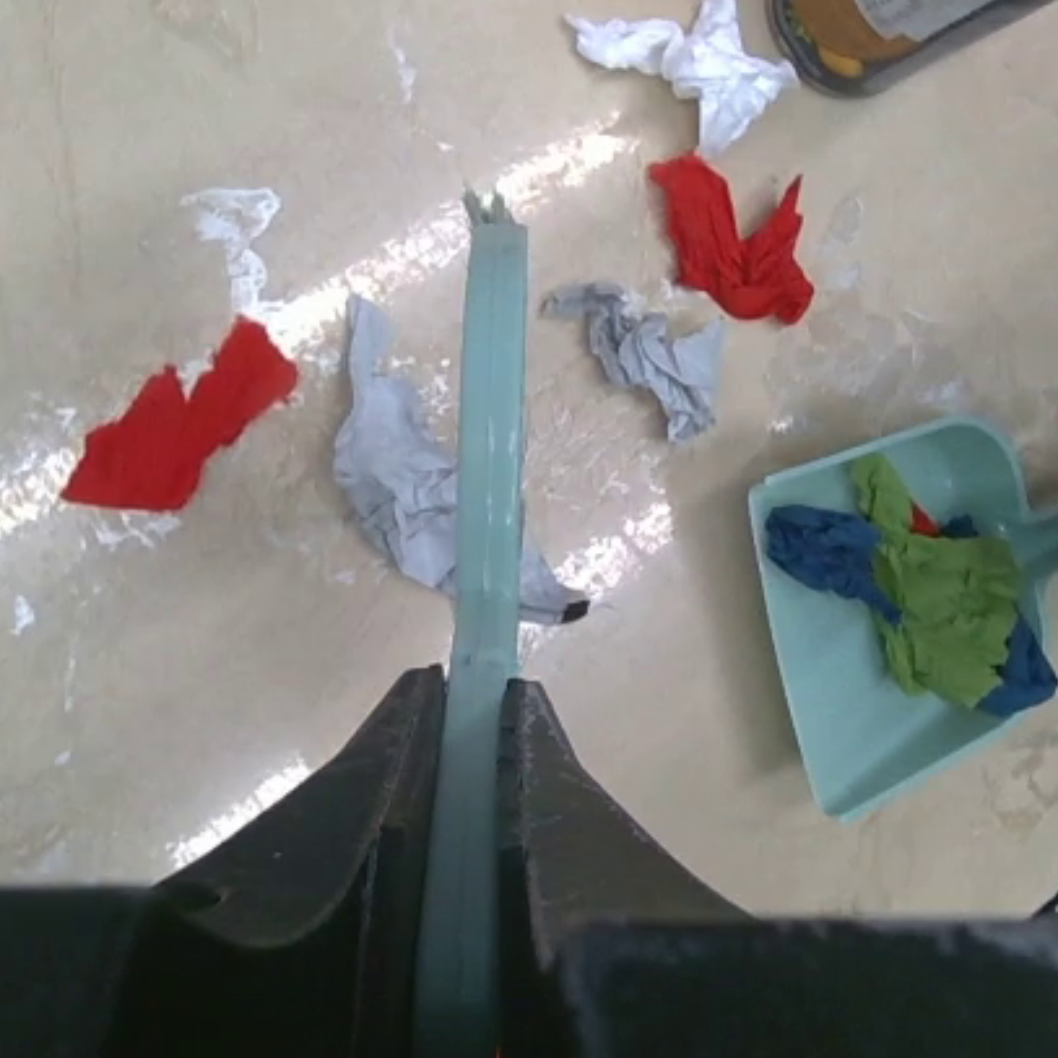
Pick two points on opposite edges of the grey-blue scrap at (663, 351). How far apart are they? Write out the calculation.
True size: about 6.5 cm
Opposite edges: (590, 284), (713, 397)
Size in pixels = sqrt((713 - 590)^2 + (397 - 284)^2) = 167 px
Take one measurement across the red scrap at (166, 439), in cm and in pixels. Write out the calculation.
True size: about 8.3 cm
Opposite edges: (99, 507), (270, 336)
Size in pixels = sqrt((270 - 99)^2 + (507 - 336)^2) = 242 px
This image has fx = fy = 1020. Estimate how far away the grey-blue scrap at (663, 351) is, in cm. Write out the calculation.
Depth = focal length * true size / size in pixels = 1020 * 6.5 / 167 = 39.7 cm
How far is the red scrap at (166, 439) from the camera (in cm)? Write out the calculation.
Depth = focal length * true size / size in pixels = 1020 * 8.3 / 242 = 35.0 cm
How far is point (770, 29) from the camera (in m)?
0.404
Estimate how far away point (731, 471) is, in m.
0.418
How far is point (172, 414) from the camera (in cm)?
35.0
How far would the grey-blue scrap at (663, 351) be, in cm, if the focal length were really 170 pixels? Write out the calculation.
Depth = focal length * true size / size in pixels = 170 * 6.5 / 167 = 6.6 cm
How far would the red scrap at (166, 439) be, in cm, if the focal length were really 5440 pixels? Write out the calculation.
Depth = focal length * true size / size in pixels = 5440 * 8.3 / 242 = 186.6 cm
